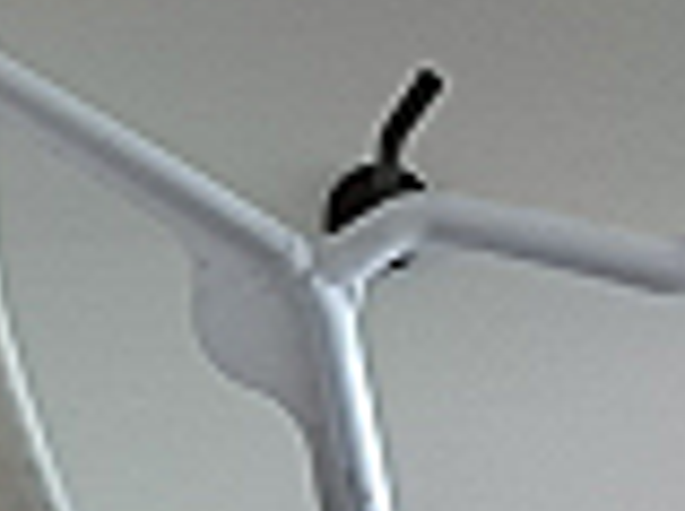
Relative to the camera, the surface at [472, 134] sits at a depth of 12.3 inches.
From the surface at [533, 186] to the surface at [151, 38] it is 6.3 inches.
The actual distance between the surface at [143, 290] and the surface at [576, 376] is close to 6.3 inches.
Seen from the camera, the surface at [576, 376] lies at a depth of 11.7 inches.
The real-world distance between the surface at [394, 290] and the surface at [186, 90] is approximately 4.5 inches.
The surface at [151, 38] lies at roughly 12.2 inches from the camera.
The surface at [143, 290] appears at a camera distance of 11.4 inches.
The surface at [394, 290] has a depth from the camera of 11.8 inches.
